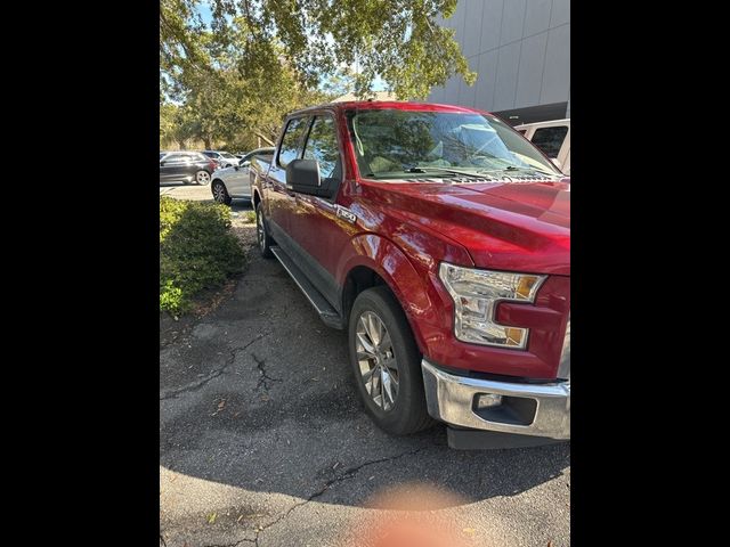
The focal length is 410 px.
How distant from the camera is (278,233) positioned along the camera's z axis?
4707 mm

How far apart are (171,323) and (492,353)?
3.39 meters

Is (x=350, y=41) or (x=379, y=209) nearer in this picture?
(x=379, y=209)

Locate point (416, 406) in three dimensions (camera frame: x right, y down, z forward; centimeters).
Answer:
(27, 70, 215)

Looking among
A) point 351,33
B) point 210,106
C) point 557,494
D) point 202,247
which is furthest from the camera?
point 210,106

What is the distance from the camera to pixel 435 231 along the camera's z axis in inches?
75.2

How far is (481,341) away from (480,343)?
1 centimetres

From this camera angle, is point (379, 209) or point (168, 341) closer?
point (379, 209)

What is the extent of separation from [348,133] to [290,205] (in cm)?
123

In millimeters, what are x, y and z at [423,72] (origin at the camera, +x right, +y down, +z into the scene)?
(1091, -3738, 7578)

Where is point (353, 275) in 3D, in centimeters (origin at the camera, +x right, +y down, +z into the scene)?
(-8, 1, 275)

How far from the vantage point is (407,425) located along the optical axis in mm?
2223

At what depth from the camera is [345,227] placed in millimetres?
2711

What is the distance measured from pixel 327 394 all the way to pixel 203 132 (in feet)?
140

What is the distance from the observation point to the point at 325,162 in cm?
334

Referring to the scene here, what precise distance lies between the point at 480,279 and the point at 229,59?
12025 millimetres

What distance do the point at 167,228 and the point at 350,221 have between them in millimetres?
3970

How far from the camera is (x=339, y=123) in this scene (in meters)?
3.18

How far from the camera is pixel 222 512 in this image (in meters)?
1.96

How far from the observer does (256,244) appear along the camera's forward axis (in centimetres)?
695

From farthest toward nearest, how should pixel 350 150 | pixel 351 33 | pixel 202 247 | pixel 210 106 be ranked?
pixel 210 106 > pixel 351 33 > pixel 202 247 > pixel 350 150

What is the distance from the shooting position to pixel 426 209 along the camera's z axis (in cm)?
211

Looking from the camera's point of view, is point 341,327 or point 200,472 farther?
point 341,327
